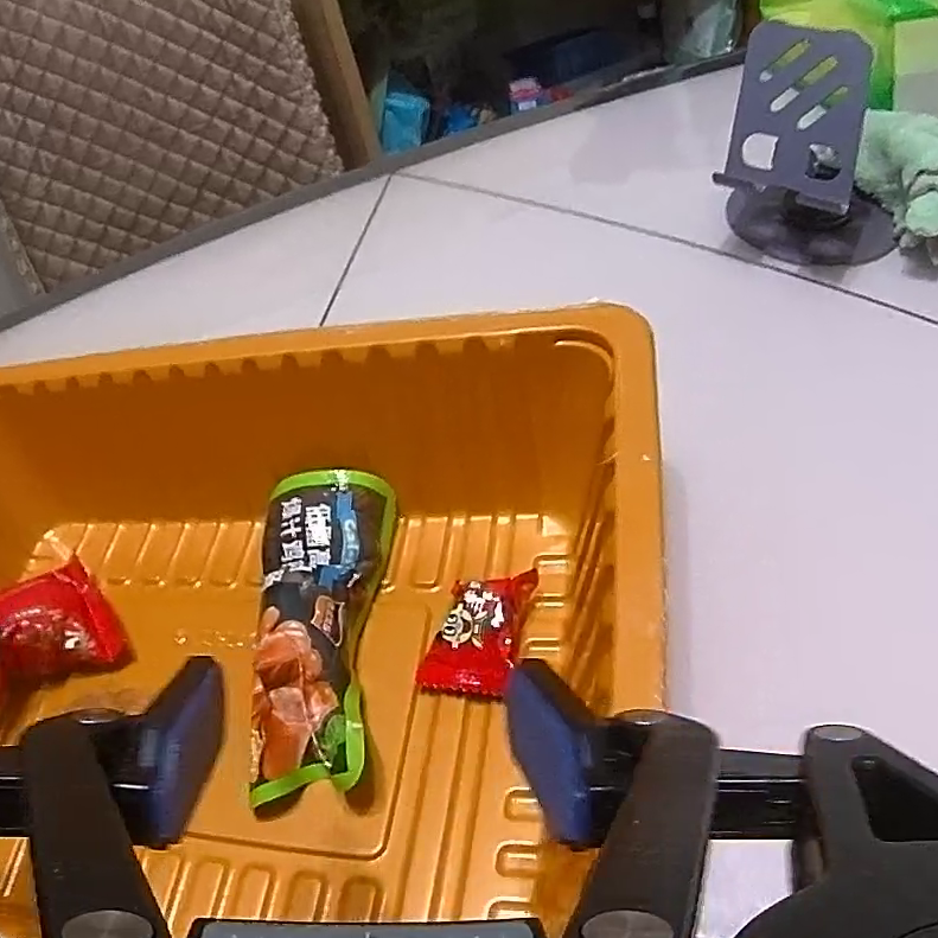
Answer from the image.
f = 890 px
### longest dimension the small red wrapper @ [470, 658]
Best guess, 3.5 cm.

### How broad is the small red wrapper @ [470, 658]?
About 2.2 cm, judging by the image.

